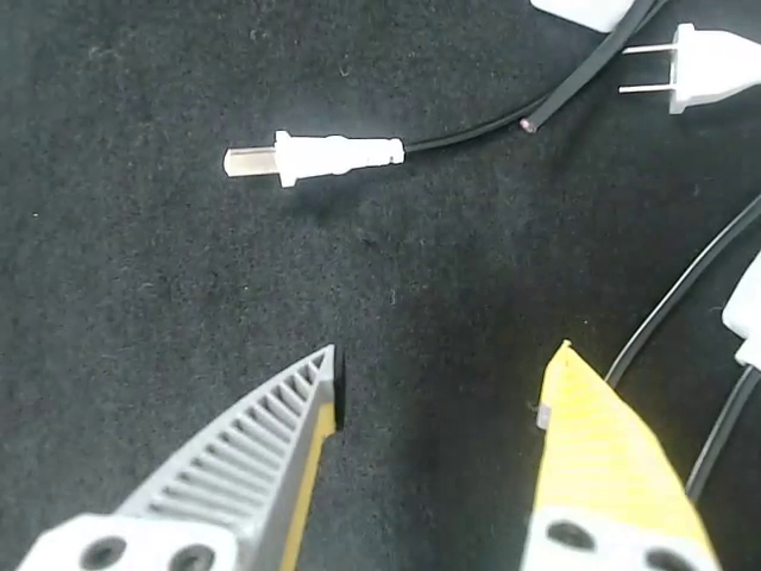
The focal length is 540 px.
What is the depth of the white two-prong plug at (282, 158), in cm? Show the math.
Real size: about 4.9 cm
Edge pixels: (226, 155), (384, 165)
Apparent size = sqrt((384 - 226)^2 + (165 - 155)^2) = 158 px
Distance from the camera = focal length * real size / apparent size = 540 * 4.9 / 158 = 16.7 cm
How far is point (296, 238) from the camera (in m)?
0.172
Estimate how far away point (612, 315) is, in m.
0.163
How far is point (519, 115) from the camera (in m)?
0.171
